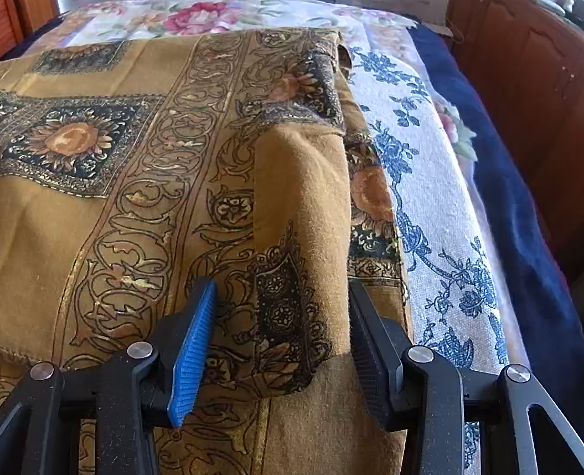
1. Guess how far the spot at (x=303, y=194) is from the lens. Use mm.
The camera is 114 millimetres from the spot at (x=303, y=194).
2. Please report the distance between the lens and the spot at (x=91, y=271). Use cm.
I'd say 11.0 centimetres.
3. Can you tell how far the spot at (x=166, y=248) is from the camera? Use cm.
Its depth is about 12.2 centimetres.
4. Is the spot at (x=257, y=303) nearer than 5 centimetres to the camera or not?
no
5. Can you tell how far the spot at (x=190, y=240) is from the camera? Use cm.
The depth is 12.4 centimetres.
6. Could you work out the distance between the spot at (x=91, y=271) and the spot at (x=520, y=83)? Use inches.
Around 59.0 inches, point to point.
